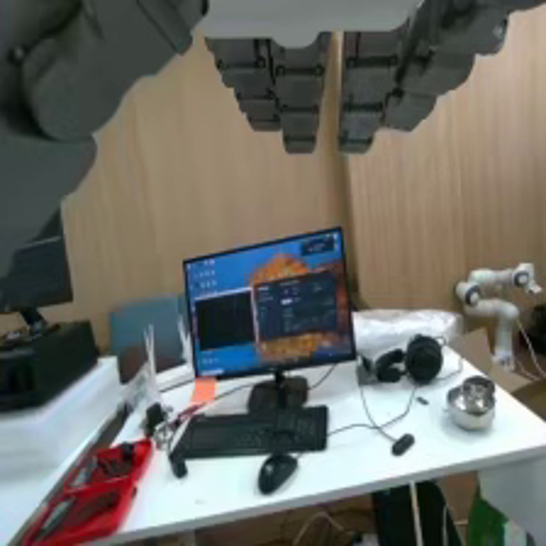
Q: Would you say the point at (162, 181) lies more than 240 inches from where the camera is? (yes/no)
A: No.
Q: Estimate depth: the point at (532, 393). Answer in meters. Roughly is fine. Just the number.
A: 1.95
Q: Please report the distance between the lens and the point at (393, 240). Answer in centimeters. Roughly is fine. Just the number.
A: 260
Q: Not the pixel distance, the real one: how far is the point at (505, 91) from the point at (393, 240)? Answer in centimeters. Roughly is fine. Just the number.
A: 118
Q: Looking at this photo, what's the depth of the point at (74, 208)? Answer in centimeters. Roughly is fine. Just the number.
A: 277
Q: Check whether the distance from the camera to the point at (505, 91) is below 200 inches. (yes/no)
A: Yes.
